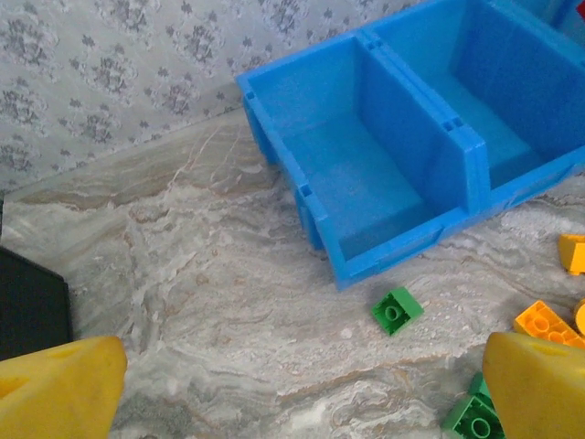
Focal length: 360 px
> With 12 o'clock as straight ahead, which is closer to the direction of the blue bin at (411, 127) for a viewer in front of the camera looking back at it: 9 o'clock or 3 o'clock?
9 o'clock
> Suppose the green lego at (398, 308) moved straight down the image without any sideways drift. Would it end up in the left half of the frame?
no
